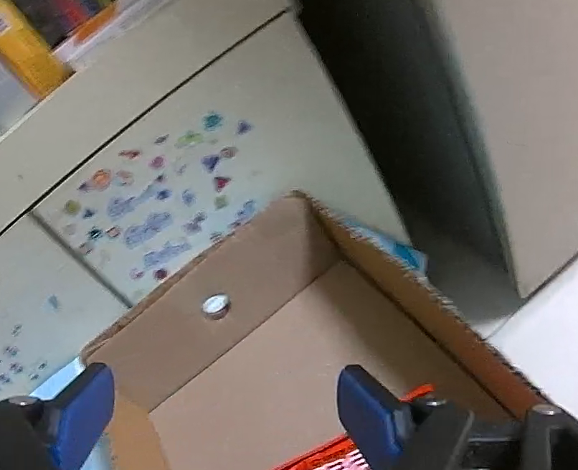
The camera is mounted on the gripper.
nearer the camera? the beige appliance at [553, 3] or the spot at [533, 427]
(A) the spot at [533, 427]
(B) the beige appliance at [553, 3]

(A)

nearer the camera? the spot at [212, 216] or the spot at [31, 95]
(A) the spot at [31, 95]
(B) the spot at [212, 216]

(A)

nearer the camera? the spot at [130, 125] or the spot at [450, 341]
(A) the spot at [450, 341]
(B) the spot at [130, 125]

(A)

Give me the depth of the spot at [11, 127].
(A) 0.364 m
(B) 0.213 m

(A)

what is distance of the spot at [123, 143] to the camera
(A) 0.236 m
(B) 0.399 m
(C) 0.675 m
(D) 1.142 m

(B)

